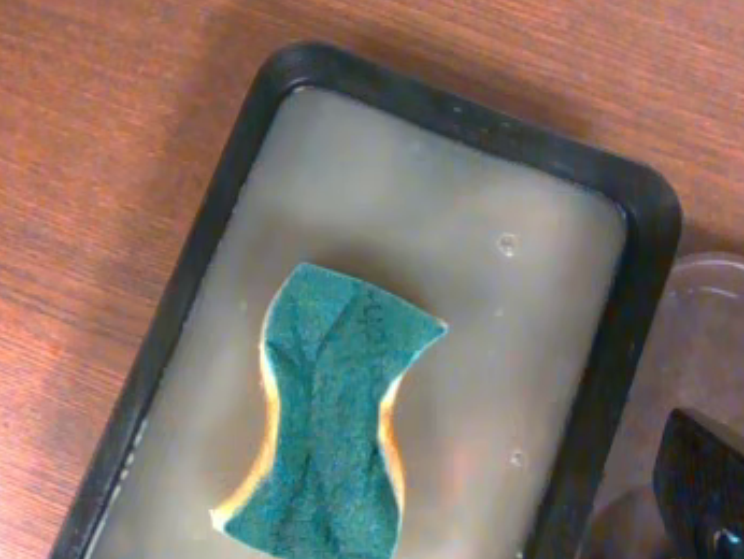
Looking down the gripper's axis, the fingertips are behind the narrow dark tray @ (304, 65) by 241 millimetres.
